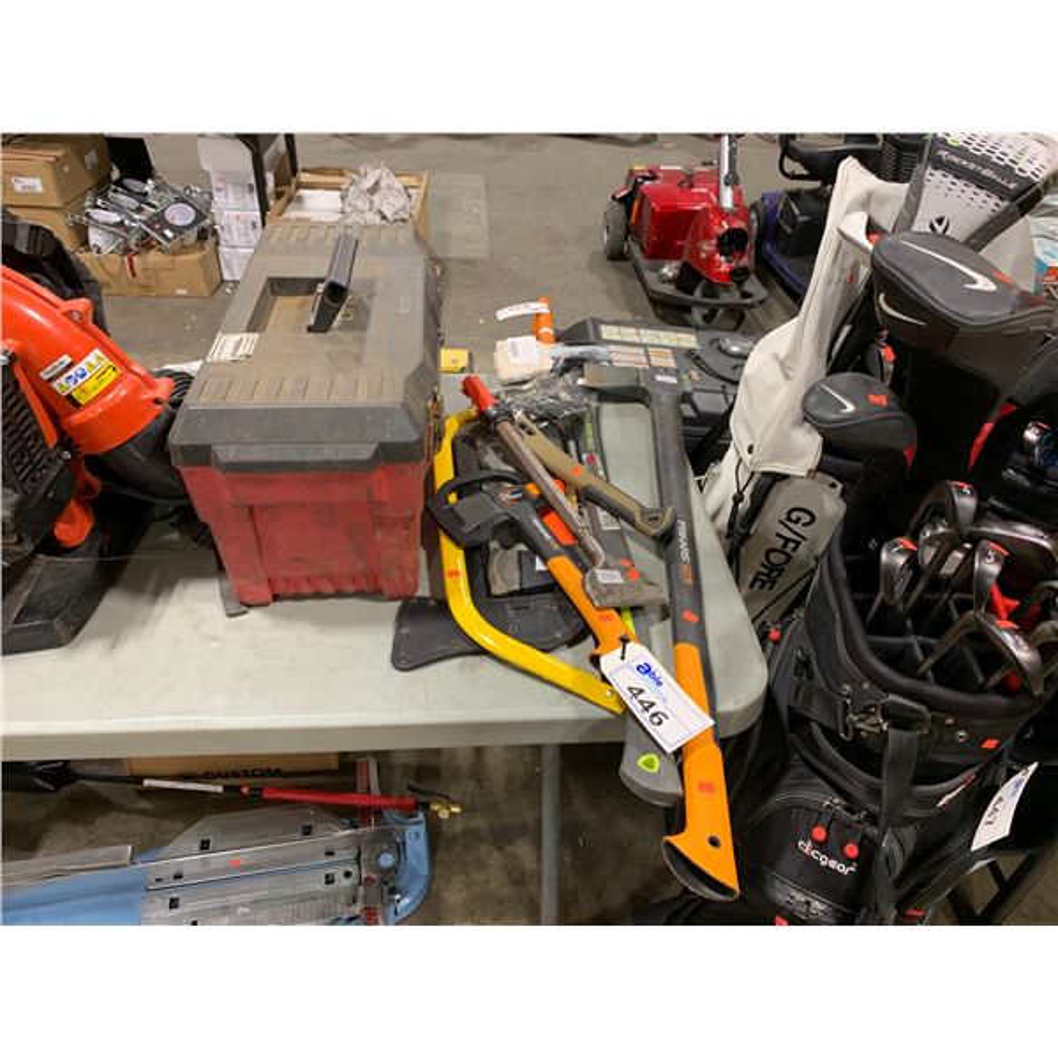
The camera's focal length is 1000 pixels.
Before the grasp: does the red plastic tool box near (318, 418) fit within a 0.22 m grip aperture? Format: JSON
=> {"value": false}
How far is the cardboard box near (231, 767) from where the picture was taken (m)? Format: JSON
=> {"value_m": 1.786}
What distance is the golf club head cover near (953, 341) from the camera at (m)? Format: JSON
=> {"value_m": 1.016}
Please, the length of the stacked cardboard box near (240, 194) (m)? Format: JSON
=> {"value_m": 0.419}
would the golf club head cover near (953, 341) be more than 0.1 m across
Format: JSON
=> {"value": true}
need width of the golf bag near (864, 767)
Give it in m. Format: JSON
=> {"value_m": 0.302}
